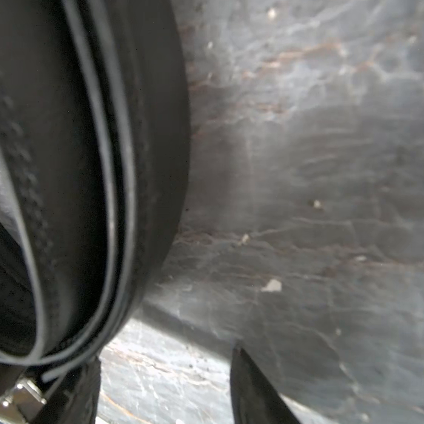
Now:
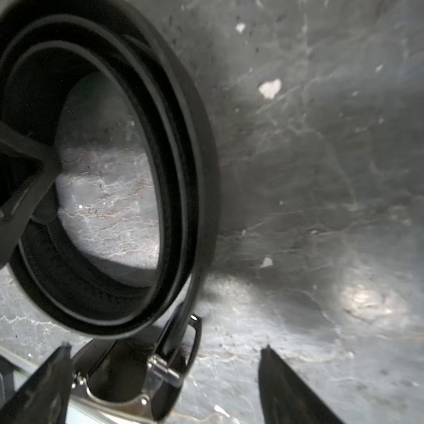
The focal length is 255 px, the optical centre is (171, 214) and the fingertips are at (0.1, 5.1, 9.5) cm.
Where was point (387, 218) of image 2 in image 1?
out of view
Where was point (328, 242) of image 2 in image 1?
[381, 277]
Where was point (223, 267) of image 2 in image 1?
[207, 279]
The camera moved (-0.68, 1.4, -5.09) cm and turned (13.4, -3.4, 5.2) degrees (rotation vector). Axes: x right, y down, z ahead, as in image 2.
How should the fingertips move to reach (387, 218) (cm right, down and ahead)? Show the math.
In image 1: out of view, so can't triangulate
Depth by eye ≈ 10.0 cm
Right of the camera = (x - centre x) · depth / focal length = (387 - 171) · 10.0 / 255 = 8.5 cm
Down from the camera = (y - centre y) · depth / focal length = (218 - 214) · 10.0 / 255 = 0.2 cm
Offset = (right, down, depth) - fingertips = (8.5, 0.2, 10.0) - (0.1, 5.1, 9.5) = (8.4, -4.9, 0.5) cm
Would closing now pinch that exact spot? no
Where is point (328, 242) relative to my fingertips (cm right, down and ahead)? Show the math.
In image 1: (381, 277)
Lens distortion: small
Without the rotation = (381, 277) rotated by (-13.4, 3.4, -5.2) degrees = (436, 327)
Disparity in x = 436 - 328 = 108 px
Pixels from centre = 436 - 171 = 265 px
Depth = (focal length · move right - pixels from centre · move ahead) / disparity = (255 · (-0.68) - 265 · (-5.09)) / 108 = (-173.4 - (-1348.85)) / 108 = 1175.45 / 108 = 10.9 cm
Right of the camera = (x - centre x) · depth / focal length = (328 - 171) · 10.9 / 255 = 6.7 cm
Down from the camera = (y - centre y) · depth / focal length = (242 - 214) · 10.9 / 255 = 1.2 cm
Offset = (right, down, depth) - fingertips = (6.7, 1.2, 10.9) - (0.1, 5.1, 9.5) = (6.6, -3.9, 1.4) cm
Would closing now pinch that exact spot? no
